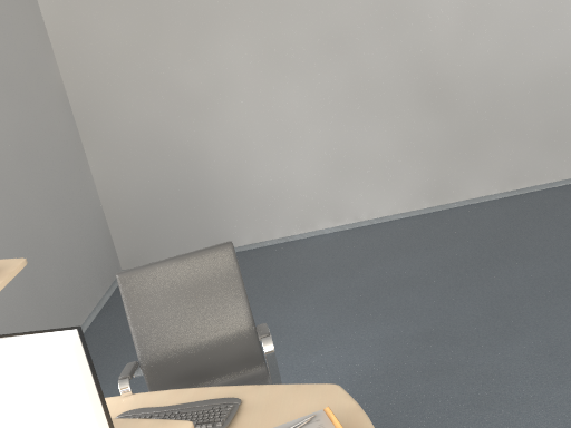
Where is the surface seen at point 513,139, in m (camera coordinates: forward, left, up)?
(6.93, -1.63, 0.53)

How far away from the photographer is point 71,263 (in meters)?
6.71

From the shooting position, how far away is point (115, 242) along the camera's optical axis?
24.7ft

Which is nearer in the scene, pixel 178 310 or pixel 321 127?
pixel 178 310

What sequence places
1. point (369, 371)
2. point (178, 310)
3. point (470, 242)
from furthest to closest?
point (470, 242), point (369, 371), point (178, 310)

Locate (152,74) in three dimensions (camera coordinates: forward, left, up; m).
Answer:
(7.08, 0.94, 0.99)

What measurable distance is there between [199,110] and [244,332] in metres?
3.32

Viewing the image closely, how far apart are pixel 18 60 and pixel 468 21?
3.00m

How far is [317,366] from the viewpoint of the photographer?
5.24 m

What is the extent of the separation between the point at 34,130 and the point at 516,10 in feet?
10.9

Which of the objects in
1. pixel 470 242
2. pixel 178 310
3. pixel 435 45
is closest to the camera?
pixel 178 310

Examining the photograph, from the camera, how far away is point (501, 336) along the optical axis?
16.4 feet

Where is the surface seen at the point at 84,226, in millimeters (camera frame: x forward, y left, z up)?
(7036, 1389, -85)

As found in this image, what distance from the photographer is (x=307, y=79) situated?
697 cm

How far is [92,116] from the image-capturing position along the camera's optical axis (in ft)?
23.7

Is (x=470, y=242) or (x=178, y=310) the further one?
(x=470, y=242)

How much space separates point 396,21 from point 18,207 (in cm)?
277

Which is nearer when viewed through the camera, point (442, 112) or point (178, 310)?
point (178, 310)

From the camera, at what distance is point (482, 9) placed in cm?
667

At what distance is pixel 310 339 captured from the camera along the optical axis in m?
5.58

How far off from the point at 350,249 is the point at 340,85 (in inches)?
45.7

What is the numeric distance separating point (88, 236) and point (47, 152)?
0.72m

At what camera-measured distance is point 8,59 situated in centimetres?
637
